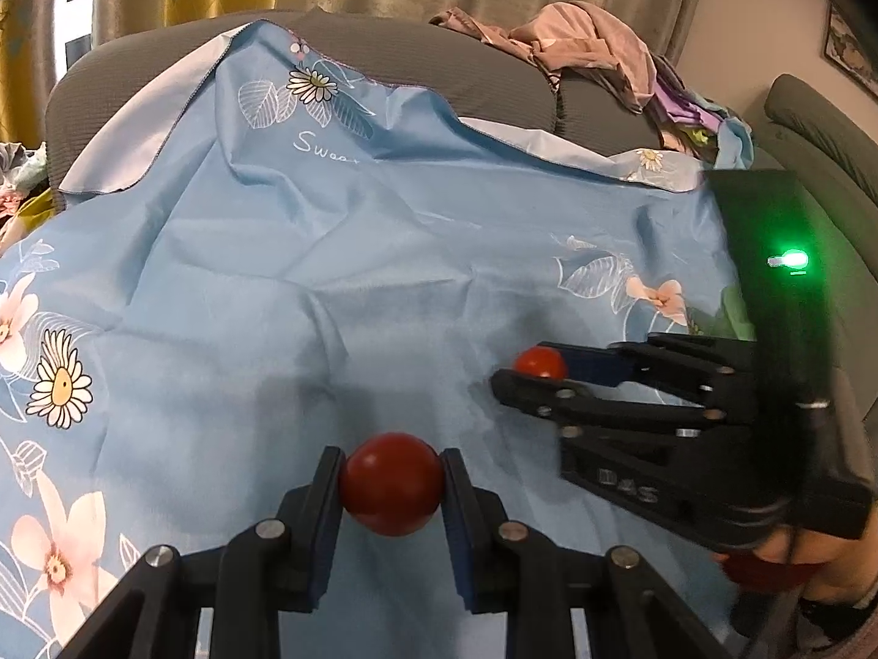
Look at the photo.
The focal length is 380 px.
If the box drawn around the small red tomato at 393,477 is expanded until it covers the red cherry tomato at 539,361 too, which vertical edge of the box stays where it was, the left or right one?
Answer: left
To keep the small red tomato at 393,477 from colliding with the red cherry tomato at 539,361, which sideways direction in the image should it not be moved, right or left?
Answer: right
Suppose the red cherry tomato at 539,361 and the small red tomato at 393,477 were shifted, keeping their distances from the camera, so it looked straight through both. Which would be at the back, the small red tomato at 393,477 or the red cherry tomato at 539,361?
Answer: the red cherry tomato
